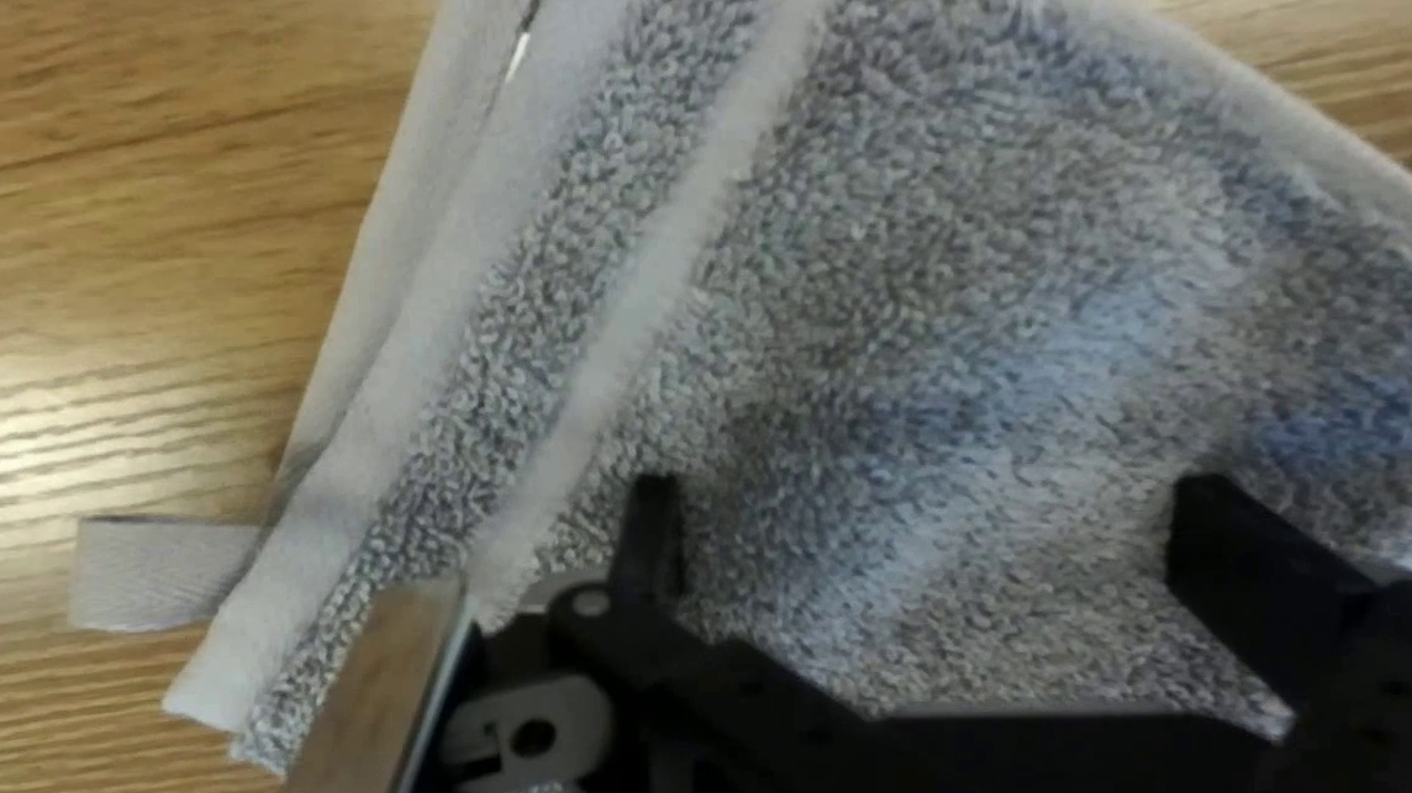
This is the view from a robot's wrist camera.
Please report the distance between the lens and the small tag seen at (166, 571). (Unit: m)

0.171

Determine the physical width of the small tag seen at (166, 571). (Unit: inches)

0.9

